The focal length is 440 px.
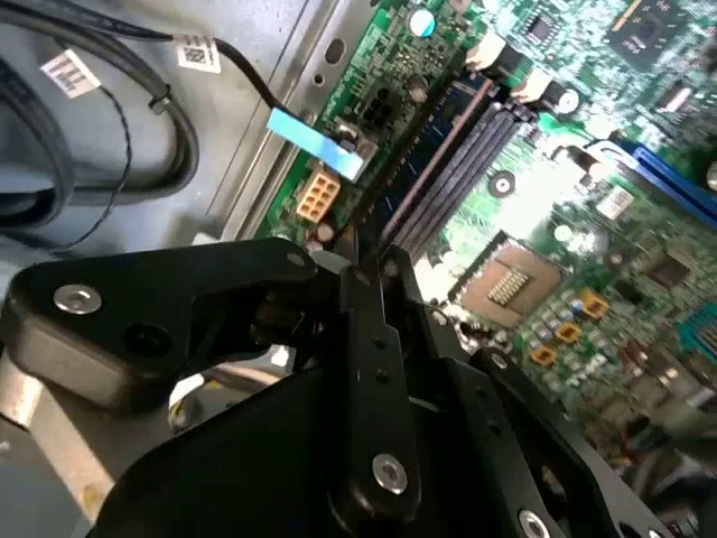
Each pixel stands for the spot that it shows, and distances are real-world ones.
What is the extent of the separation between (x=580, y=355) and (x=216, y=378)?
20.0 centimetres

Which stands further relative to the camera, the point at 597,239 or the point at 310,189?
the point at 597,239

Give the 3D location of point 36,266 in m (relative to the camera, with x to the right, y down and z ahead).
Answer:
(-0.050, 0.000, 0.069)

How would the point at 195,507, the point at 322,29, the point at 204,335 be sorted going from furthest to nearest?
the point at 322,29, the point at 204,335, the point at 195,507

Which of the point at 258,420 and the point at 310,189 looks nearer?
the point at 258,420

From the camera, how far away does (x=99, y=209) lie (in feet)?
0.63

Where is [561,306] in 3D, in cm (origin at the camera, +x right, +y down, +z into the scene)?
(10.2, 1.9, 22.1)

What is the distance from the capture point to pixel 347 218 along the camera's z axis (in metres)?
0.18

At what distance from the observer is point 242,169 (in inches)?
7.39

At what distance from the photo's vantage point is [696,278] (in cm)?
22.2

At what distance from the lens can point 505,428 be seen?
0.270 feet

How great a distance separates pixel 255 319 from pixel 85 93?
0.13m

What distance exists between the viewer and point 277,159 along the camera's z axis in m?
0.18

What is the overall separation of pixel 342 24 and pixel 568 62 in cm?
8.4

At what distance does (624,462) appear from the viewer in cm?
23.1

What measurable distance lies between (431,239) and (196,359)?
12.5cm

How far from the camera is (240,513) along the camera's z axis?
5.5 centimetres

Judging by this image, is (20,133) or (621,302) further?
(621,302)

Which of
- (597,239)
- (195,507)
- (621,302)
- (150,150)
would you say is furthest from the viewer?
(621,302)

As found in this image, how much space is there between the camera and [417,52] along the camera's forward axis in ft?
0.51

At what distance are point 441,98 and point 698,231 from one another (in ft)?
0.48

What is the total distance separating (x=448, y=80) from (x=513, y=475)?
13.1 cm

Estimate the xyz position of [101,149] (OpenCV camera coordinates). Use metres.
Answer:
(-0.105, -0.049, 0.179)
